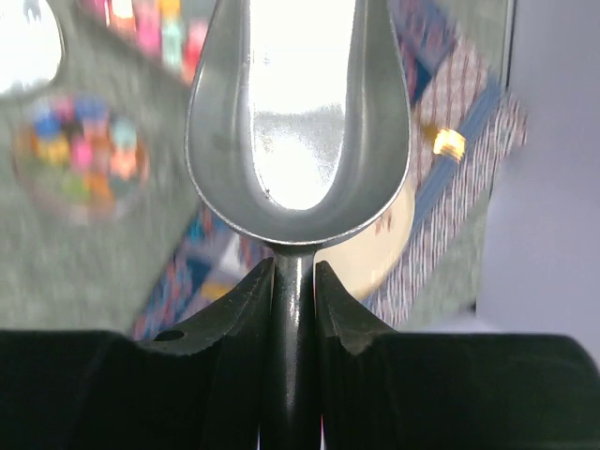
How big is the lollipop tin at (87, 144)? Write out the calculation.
True size ≈ 10.8 cm
Opposite edges: (54, 211), (107, 106)
Size in the image = sqrt((107 - 54)^2 + (211 - 106)^2) = 118 px
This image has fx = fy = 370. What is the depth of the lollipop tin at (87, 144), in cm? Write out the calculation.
Depth = focal length * true size / size in the image = 370 * 10.8 / 118 = 33.9 cm
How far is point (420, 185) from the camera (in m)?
0.532
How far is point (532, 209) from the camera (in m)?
0.579
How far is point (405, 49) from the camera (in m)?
0.449
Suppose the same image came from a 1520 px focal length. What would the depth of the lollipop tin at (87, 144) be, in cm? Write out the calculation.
Depth = focal length * true size / size in the image = 1520 * 10.8 / 118 = 139.1 cm
